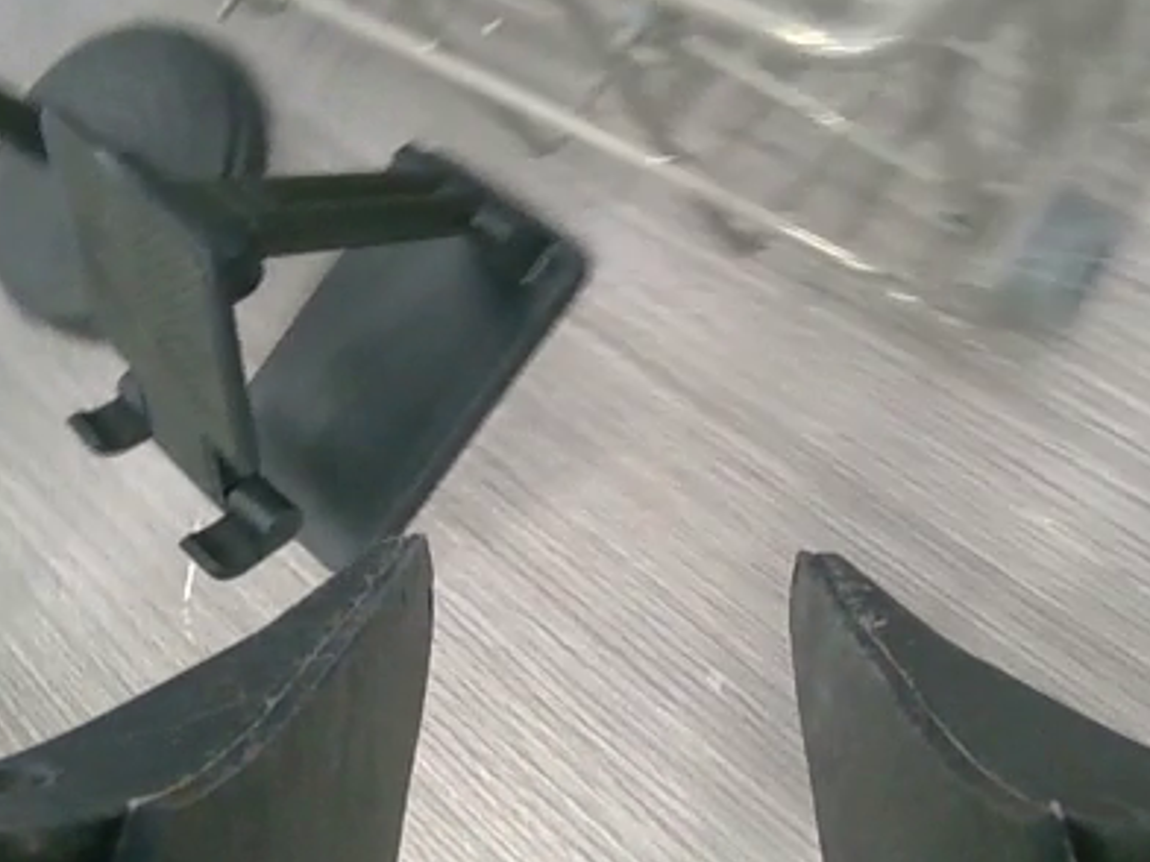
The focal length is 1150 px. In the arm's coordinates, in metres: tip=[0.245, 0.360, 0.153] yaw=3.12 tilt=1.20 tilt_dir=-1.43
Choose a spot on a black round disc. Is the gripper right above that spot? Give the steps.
Black round disc: at (156, 92)
Spot straight below the gripper: (829, 679)
Error right in the image ≈ -0.206 m
Error up in the image ≈ 0.191 m
Image right, in the arm's axes = (cos(yaw), sin(yaw)) = (cos(3.12), sin(3.12)) = (-1.000, 0.022)
Image up, in the arm's axes = (-sin(yaw), cos(yaw)) = (-0.022, -1.000)
Move = error right · image right + error up · image up = -0.206 · (-1.000, 0.022) + 0.191 · (-0.022, -1.000) = (0.202, -0.196) m
Target = tip + move = (0.245, 0.360) + (0.202, -0.196) = (0.447, 0.164) m
Distance to move = √(0.202² + (-0.196)²) = 0.281 m
Lined up (within 0.02 m)? 0.281 ≥ 0.02, so no
